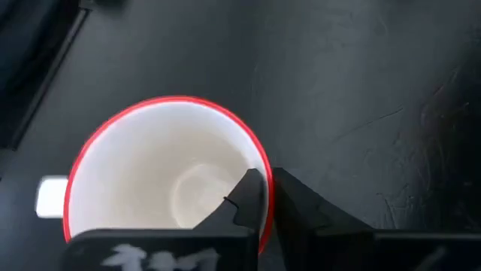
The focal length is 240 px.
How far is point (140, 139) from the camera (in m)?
0.125
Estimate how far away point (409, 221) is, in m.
0.179
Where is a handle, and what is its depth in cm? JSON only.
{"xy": [52, 196], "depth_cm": 19.7}
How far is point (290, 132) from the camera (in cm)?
19.9
